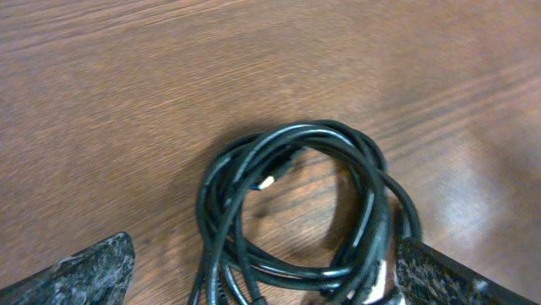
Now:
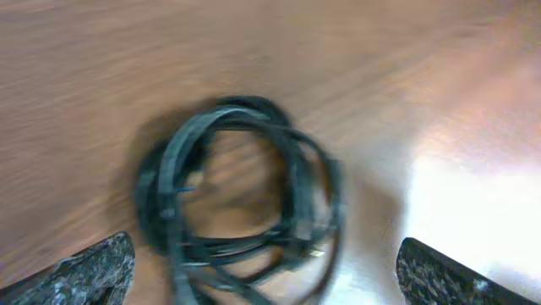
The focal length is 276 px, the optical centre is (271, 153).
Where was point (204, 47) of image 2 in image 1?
[300, 59]
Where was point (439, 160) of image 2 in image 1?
out of view
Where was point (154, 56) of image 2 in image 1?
[253, 66]
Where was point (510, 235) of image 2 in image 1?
out of view
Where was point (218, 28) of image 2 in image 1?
[315, 41]
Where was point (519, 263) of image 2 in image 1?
out of view
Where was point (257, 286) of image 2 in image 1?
out of view
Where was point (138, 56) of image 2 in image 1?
[239, 66]
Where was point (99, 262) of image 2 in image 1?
on the gripper
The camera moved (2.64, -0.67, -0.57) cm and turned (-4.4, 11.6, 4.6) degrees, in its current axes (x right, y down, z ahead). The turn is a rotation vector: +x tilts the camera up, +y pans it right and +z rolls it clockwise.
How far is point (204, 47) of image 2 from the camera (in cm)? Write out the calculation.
Match in image 1: (300, 59)
Lens distortion: small
With the camera's turn undone = (300, 59) rotated by (4.4, -11.6, -4.6) degrees = (235, 35)
Shift in x = 235 − 204 = 31 px
Pixels from centre = 235 − 271 = -36 px
Depth = (focal length × move right − pixels from centre × move ahead) ÷ shift = (276 × 2.64 − (-36) × (-0.57)) ÷ 31 = (728.64 − 20.52) ÷ 31 = 708.12 ÷ 31 = 22.8 cm
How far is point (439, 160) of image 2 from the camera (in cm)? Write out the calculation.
Match in image 1: out of view, so can't triangulate
Depth ≈ 29.1 cm
